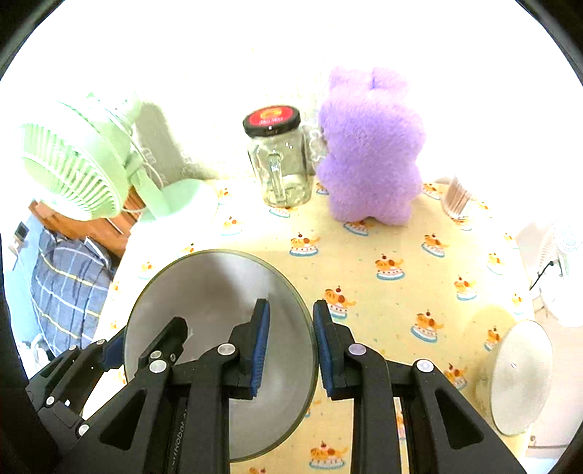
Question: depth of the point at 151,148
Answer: 13.7in

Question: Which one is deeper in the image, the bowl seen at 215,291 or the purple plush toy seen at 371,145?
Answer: The purple plush toy

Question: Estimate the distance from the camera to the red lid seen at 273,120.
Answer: 9.0in

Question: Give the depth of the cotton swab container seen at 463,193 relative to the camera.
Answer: 9.4in

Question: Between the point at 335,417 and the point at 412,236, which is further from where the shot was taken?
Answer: The point at 412,236

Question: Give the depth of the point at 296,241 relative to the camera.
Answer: 11.7in

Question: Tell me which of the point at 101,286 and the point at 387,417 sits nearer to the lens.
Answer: The point at 387,417

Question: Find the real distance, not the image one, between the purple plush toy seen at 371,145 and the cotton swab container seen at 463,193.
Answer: 6.3in

